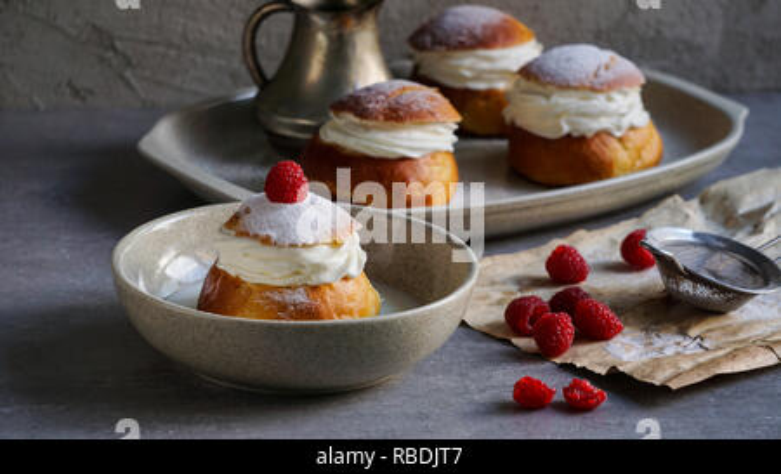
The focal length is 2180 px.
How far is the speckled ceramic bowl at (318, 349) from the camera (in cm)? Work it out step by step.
Endpoints: (112, 264), (463, 319)
True size ~ 12.6 cm
Size in pixels = sqrt((463 - 112)**2 + (319 - 264)**2) = 355 px
Distance from the camera = focal length * true size / size in pixels = 2180 * 12.6 / 355 = 77.4 cm
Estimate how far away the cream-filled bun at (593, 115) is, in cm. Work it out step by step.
Endpoints: (507, 135), (660, 135)
True size ~ 6.8 cm
Size in pixels = 660 - 507 = 153 px
Distance from the camera = focal length * true size / size in pixels = 2180 * 6.8 / 153 = 96.9 cm
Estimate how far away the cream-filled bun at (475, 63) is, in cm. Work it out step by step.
Endpoints: (409, 47), (543, 47)
True size ~ 6.3 cm
Size in pixels = 543 - 409 = 134 px
Distance from the camera = focal length * true size / size in pixels = 2180 * 6.3 / 134 = 102.5 cm
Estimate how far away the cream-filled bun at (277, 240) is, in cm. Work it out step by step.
Endpoints: (197, 299), (380, 299)
True size ~ 6.7 cm
Size in pixels = 380 - 197 = 183 px
Distance from the camera = focal length * true size / size in pixels = 2180 * 6.7 / 183 = 79.8 cm
